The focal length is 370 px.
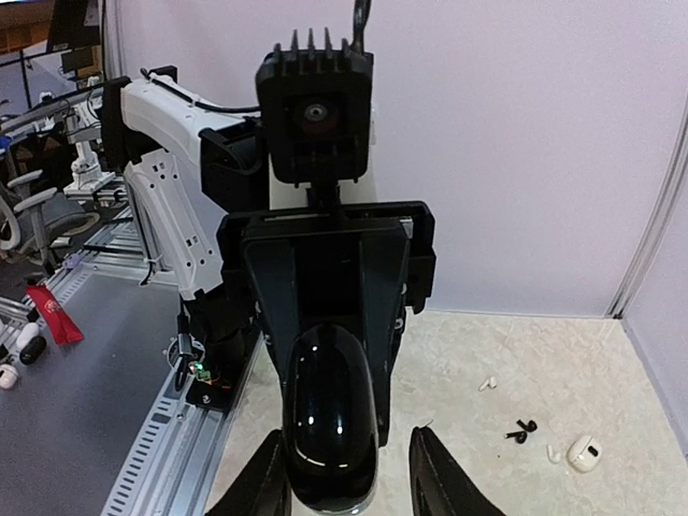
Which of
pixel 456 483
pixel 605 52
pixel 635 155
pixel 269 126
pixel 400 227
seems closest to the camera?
pixel 456 483

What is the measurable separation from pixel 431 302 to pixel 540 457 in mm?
369

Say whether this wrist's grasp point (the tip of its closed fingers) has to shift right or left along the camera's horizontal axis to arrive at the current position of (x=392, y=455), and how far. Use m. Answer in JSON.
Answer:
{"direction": "right", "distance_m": 0.059}

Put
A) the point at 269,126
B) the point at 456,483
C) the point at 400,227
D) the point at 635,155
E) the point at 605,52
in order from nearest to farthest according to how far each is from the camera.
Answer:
1. the point at 456,483
2. the point at 269,126
3. the point at 400,227
4. the point at 605,52
5. the point at 635,155

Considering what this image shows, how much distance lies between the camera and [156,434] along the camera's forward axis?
41.8 cm

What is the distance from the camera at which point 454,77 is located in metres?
0.478

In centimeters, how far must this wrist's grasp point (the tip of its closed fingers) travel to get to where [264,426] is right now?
41.3

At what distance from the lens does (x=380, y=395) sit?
0.111 meters

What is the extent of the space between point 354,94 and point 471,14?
0.466 meters

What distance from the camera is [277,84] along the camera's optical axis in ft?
0.325

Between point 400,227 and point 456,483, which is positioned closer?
point 456,483

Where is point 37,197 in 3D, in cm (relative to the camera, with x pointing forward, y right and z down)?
(135.7, -153.0, -29.5)

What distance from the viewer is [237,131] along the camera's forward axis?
0.281 metres

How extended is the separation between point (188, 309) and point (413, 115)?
1.376 ft

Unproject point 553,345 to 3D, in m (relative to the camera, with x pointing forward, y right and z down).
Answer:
(0.573, 0.371, 0.159)

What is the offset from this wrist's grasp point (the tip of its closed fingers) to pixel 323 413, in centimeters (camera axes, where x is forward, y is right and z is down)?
(-1.4, -0.6, -1.7)

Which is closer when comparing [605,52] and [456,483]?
[456,483]

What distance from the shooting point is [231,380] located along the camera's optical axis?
497 millimetres

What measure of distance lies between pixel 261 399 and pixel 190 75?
51.7 centimetres

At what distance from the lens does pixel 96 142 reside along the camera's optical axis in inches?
39.74

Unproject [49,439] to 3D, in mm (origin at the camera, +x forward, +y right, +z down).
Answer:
(372, -436, 269)

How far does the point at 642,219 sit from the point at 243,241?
0.749 metres

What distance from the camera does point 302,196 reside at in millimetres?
196

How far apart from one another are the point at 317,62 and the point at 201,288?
39.0 centimetres

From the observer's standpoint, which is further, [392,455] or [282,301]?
[392,455]

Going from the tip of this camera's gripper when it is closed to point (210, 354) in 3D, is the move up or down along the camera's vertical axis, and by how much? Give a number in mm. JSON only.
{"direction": "down", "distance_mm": 81}

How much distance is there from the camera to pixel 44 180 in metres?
1.741
